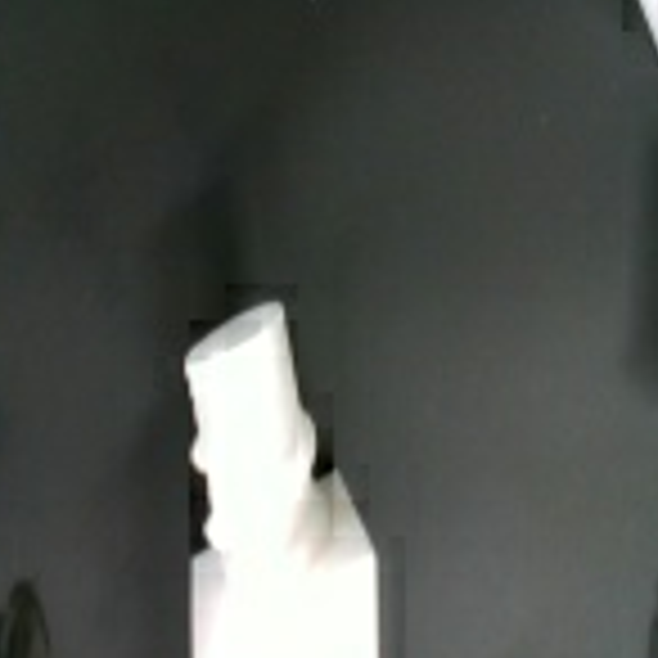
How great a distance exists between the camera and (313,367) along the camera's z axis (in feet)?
0.540

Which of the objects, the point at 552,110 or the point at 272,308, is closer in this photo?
the point at 272,308

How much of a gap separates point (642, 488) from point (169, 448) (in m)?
0.118

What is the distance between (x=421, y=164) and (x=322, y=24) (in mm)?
30

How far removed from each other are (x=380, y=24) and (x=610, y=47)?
5.7 cm

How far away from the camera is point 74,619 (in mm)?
158

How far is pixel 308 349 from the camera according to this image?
16.4 cm

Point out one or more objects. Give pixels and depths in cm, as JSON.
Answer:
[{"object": "white leg", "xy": [281, 547], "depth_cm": 13.8}]

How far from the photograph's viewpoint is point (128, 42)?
151mm

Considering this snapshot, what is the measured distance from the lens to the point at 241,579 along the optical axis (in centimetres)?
13.9

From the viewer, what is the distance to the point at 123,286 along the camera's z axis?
0.507ft

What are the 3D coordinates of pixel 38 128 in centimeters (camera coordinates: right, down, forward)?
(-6.2, -2.4, 14.8)

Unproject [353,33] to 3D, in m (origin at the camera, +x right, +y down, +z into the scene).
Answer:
(0.006, -0.038, 0.161)

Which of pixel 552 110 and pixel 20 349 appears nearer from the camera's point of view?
pixel 20 349

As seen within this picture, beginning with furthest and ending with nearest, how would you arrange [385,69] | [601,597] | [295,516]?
[601,597], [385,69], [295,516]

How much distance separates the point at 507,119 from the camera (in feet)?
0.556

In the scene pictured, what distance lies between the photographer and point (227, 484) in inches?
5.42

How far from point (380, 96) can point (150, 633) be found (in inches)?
3.40
